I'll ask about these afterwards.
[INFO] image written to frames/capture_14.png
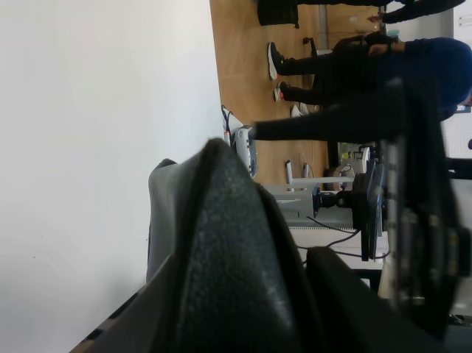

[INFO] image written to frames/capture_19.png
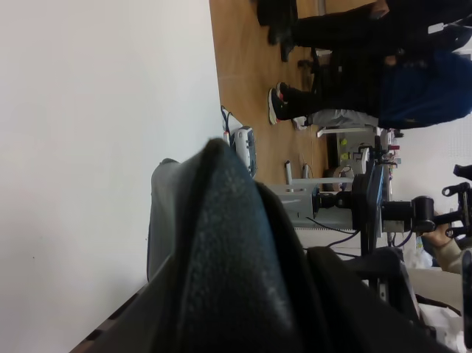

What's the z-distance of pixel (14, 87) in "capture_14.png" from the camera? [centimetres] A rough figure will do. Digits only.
36
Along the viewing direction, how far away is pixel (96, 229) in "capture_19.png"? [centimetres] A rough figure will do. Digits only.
45
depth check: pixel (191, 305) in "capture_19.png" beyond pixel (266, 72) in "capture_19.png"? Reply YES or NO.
NO
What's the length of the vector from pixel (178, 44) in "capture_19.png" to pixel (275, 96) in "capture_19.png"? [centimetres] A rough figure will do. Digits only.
237
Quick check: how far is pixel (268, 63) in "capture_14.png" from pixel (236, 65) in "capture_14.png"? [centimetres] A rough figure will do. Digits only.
57
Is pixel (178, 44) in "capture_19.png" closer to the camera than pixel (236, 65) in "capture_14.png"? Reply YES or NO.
YES
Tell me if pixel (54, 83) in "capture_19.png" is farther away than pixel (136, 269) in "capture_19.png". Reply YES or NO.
NO
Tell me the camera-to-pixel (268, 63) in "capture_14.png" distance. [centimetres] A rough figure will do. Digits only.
294
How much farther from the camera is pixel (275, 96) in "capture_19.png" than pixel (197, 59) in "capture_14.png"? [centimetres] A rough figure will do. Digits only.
227
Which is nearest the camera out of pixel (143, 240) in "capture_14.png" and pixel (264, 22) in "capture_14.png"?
pixel (143, 240) in "capture_14.png"
